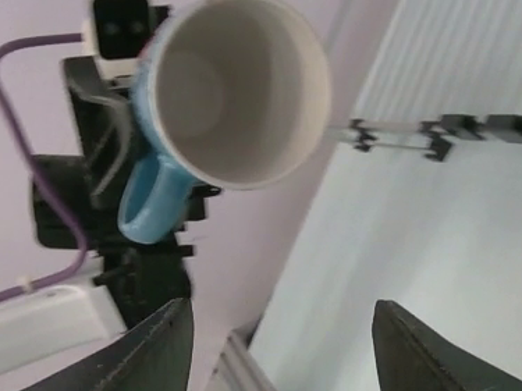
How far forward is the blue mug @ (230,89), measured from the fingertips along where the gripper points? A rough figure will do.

15 centimetres

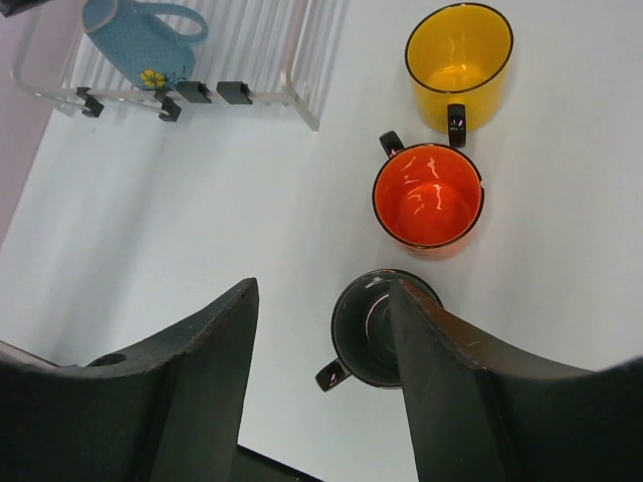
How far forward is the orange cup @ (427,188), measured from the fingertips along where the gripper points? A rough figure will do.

20 centimetres

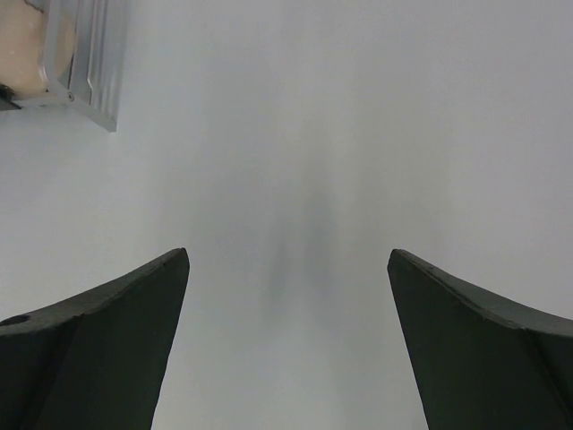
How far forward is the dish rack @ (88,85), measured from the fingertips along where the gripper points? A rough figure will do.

27 centimetres

